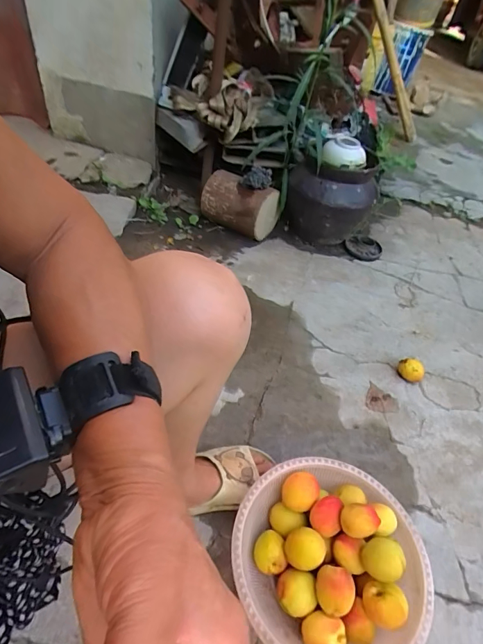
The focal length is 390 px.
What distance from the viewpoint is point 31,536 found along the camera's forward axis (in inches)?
15.92

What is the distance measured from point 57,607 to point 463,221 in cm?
163.2

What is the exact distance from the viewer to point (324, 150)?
1112mm

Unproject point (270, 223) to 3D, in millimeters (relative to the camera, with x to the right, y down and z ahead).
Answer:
(88, -295, 1164)

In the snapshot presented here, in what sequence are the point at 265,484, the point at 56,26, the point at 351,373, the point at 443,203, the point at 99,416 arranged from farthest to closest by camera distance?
the point at 443,203 > the point at 56,26 > the point at 351,373 > the point at 265,484 > the point at 99,416

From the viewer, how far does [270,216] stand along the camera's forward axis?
114.2 cm

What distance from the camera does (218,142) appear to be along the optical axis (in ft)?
3.697

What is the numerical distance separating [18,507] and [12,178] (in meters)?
0.283

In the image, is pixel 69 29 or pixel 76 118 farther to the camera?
pixel 76 118

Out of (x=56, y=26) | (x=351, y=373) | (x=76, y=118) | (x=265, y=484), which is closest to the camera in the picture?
(x=265, y=484)

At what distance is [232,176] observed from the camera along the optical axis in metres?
1.150

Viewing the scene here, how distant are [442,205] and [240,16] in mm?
982

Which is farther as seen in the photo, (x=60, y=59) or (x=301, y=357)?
(x=60, y=59)

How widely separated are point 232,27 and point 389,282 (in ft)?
2.830

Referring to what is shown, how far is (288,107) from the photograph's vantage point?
3.632ft

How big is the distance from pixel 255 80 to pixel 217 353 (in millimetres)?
1137

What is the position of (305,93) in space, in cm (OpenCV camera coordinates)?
(16.6, -59.2, 101.1)

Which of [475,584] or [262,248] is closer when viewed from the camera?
[475,584]

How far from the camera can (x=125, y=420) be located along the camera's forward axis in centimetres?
22.0

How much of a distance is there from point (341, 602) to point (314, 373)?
0.448 m

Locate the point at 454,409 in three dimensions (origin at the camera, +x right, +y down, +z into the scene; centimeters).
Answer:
(46.9, 19.2, 86.0)

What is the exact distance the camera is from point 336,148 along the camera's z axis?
3.591 ft

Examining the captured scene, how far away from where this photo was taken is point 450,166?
1.701 meters
